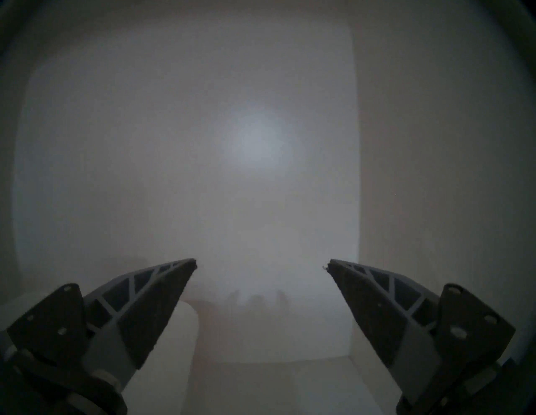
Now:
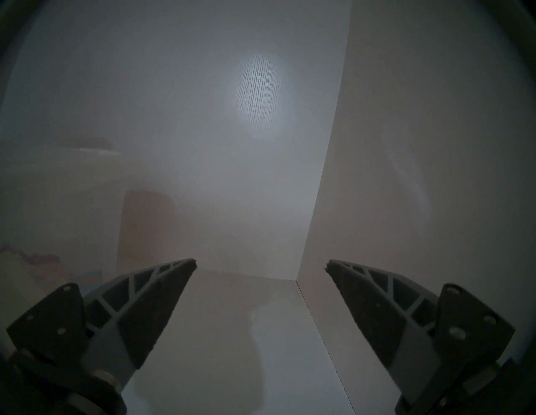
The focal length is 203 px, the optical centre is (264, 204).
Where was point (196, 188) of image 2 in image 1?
[238, 290]
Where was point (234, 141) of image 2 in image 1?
[268, 239]
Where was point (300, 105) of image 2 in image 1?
[325, 192]
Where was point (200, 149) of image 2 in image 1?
[235, 253]
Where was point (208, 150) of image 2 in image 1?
[244, 253]
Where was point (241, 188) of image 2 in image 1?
[282, 282]
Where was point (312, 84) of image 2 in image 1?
[333, 169]
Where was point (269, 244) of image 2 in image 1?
[318, 329]
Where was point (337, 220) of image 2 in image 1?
hidden
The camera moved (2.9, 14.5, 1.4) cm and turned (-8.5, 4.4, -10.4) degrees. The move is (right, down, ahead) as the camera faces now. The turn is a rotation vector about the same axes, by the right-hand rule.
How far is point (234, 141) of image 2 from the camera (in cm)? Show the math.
Same point in image 1: (268, 239)
Lens distortion: small
With the camera's turn undone = (268, 239) rotated by (8.5, -4.4, 10.4) degrees = (249, 207)
Shift in y = 207 - 141 = 66 px
Pixels from centre = 207 - 204 = 3 px
Depth = (focal length · move down - pixels from centre · move ahead) / shift = (203 · 14.5 - 3 · 1.4) / 66 = (2943.5 - 4.2) / 66 = 2939.3 / 66 = 44.5 cm
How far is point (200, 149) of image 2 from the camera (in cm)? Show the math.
Same point in image 1: (235, 253)
Lens distortion: small
With the camera's turn undone = (235, 253) rotated by (8.5, -4.4, 10.4) degrees = (214, 215)
Shift in y = 215 - 149 = 66 px
Pixels from centre = 215 - 204 = 11 px
Depth = (focal length · move down - pixels from centre · move ahead) / shift = (203 · 14.5 - 11 · 1.4) / 66 = (2943.5 - 15.4) / 66 = 2928.1 / 66 = 44.4 cm
